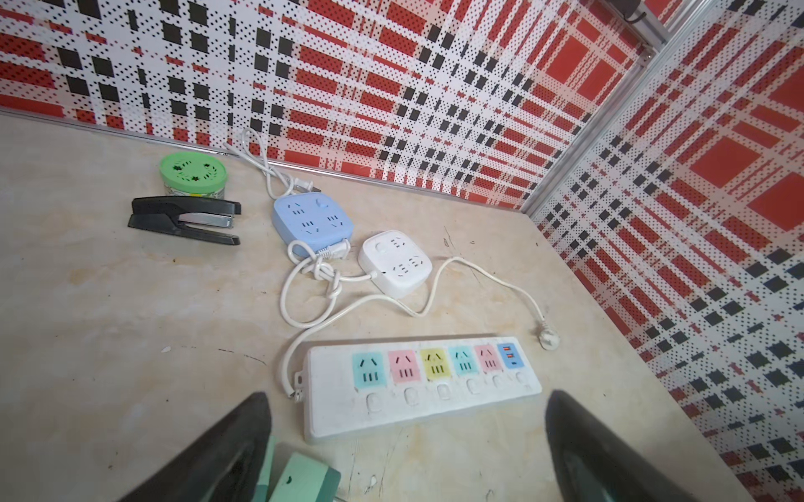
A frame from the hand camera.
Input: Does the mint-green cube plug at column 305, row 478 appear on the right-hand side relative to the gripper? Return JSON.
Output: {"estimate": false}
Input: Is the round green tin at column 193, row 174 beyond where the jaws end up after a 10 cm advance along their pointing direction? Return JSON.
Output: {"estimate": true}
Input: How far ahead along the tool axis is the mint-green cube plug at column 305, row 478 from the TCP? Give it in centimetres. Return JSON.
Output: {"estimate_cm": 6}
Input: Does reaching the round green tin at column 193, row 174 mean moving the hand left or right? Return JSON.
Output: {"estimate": "left"}
